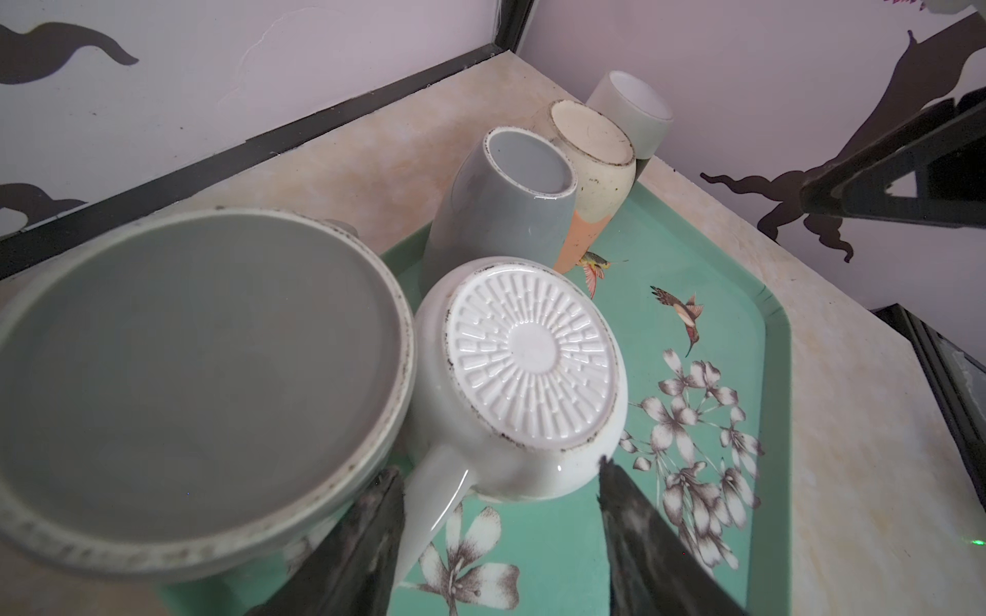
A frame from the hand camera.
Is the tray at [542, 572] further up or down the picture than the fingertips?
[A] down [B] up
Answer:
A
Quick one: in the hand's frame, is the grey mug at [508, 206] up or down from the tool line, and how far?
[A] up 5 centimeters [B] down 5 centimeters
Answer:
A
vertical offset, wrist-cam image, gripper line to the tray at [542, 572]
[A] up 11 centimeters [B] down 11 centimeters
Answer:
B
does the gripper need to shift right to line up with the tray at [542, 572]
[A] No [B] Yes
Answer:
B
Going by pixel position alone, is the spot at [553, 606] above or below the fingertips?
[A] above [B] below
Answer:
B
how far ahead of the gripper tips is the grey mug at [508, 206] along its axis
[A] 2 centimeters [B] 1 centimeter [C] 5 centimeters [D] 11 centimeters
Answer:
D
